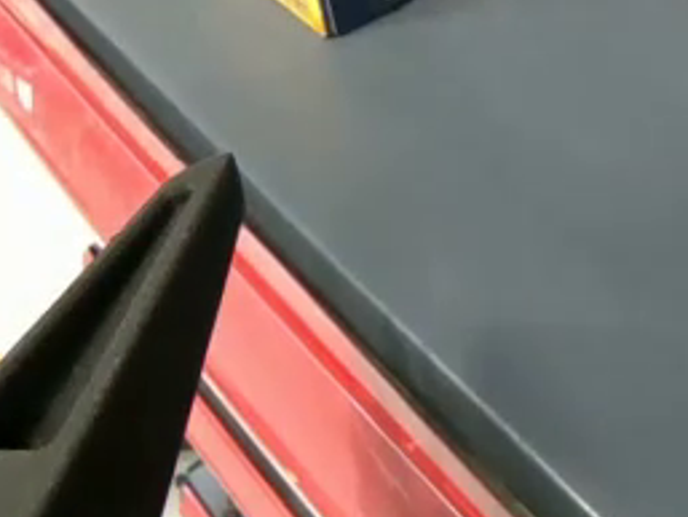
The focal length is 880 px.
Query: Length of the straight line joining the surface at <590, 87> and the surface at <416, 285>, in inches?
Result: approximately 3.0 inches
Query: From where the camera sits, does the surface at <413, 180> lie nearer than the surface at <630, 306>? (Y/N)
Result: N
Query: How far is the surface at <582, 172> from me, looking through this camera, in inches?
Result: approximately 7.7 inches
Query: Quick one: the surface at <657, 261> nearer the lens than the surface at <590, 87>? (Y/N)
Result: Y
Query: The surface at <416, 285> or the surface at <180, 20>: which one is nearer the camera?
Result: the surface at <416, 285>
